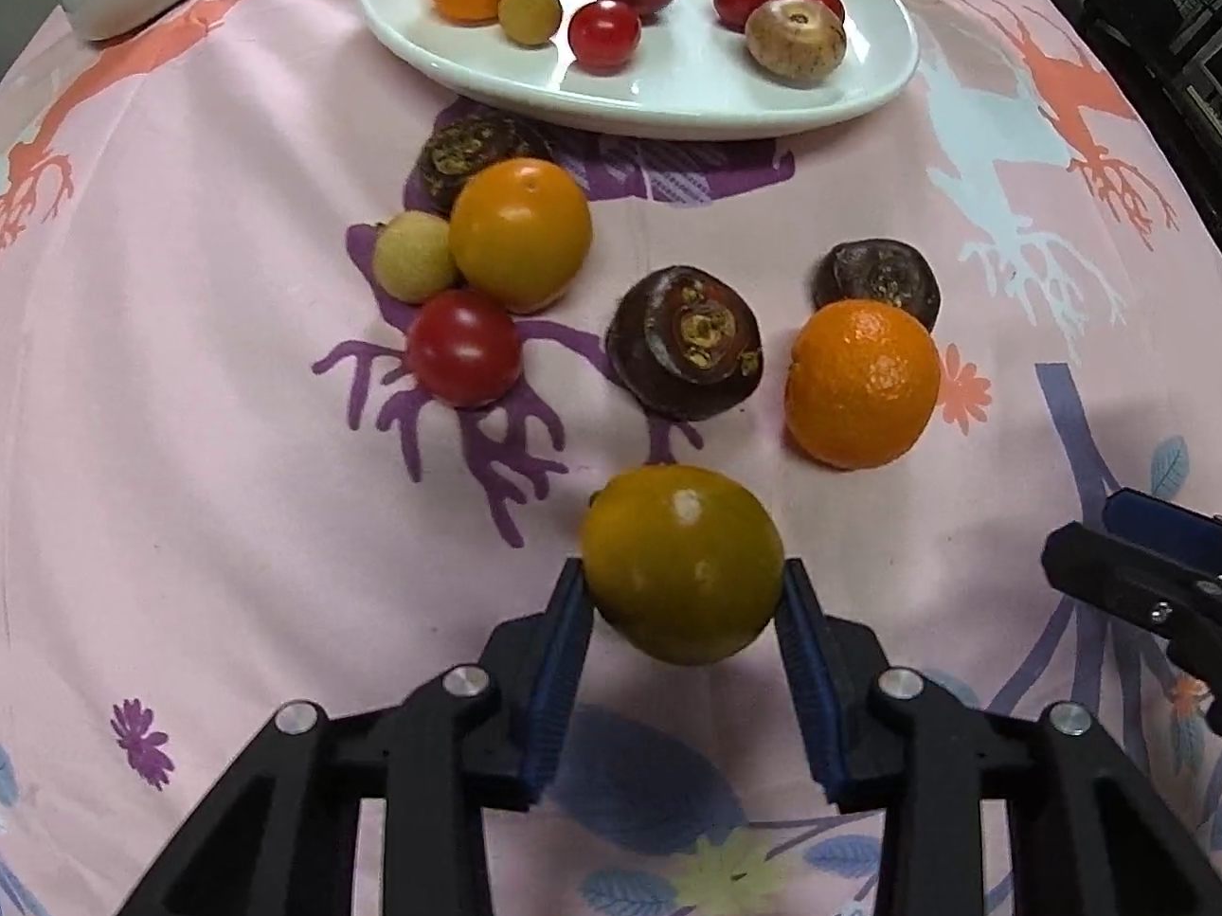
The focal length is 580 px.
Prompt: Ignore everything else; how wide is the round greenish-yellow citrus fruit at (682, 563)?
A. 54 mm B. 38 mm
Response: B

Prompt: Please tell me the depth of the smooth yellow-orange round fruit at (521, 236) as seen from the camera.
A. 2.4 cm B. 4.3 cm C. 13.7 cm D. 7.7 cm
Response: C

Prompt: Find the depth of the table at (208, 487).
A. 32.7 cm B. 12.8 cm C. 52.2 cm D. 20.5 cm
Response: B

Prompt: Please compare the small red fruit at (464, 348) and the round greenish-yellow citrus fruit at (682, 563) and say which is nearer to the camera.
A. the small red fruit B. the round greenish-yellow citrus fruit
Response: B

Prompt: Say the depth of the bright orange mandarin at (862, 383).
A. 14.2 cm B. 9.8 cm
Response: A

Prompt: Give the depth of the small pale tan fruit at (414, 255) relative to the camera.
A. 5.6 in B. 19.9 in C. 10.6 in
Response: A

